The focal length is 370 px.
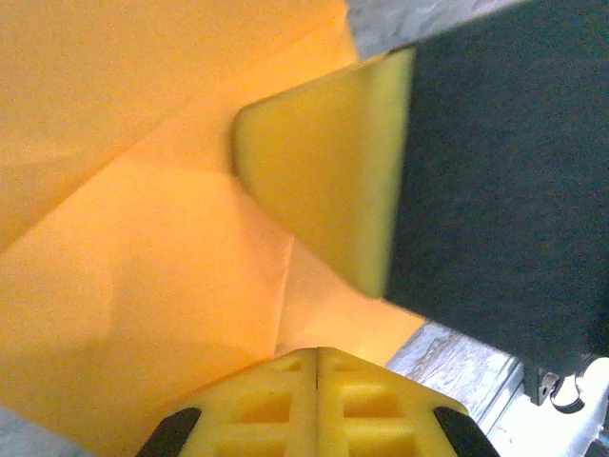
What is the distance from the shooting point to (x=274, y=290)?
95 millimetres

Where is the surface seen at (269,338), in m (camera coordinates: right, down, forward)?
(-0.010, 0.029, 0.099)

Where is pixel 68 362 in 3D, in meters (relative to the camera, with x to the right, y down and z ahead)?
(-0.045, 0.025, 0.069)

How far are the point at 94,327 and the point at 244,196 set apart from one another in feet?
0.128

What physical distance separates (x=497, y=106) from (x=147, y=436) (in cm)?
9.4

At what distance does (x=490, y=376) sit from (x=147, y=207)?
22.2 cm

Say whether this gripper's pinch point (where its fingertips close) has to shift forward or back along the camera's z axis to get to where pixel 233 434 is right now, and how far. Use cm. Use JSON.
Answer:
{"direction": "back", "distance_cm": 3.5}

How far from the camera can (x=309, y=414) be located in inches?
2.39

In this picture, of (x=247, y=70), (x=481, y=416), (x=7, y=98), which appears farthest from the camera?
(x=481, y=416)

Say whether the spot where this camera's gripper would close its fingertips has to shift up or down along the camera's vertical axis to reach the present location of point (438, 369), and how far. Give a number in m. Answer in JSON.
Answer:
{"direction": "down", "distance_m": 0.030}

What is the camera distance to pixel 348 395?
7.0 cm

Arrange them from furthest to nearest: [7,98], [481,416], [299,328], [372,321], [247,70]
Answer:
[481,416] > [372,321] > [299,328] > [247,70] > [7,98]

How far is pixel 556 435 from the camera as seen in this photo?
406mm

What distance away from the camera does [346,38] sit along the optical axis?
0.088 metres

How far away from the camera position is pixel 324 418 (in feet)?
0.196

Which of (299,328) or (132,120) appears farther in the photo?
(299,328)

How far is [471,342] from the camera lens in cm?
18.6

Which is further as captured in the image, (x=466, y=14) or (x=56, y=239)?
(x=466, y=14)

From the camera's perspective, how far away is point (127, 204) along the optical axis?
0.068m

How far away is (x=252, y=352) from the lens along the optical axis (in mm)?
97

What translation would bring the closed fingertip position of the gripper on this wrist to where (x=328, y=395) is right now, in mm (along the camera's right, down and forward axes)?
(2, -5, -26)

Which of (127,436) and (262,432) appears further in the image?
(127,436)

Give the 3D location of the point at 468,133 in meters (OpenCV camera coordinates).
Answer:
(0.020, -0.012, 0.046)

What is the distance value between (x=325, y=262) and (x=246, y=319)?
0.040 metres

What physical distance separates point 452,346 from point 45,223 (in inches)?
6.58

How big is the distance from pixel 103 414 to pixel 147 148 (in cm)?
5.5

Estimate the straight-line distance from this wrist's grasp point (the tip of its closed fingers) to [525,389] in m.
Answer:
0.255
